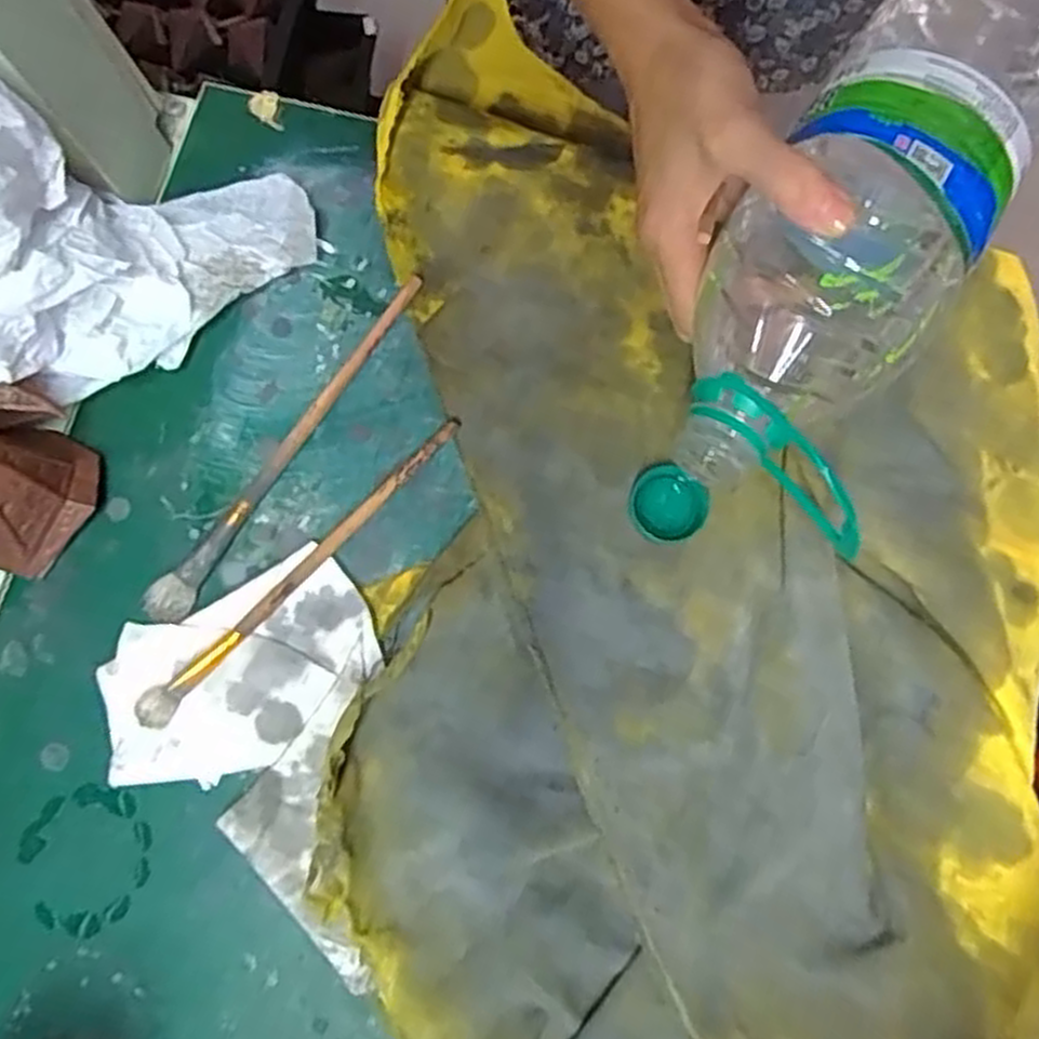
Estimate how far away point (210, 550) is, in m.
0.37
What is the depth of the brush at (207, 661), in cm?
36.2
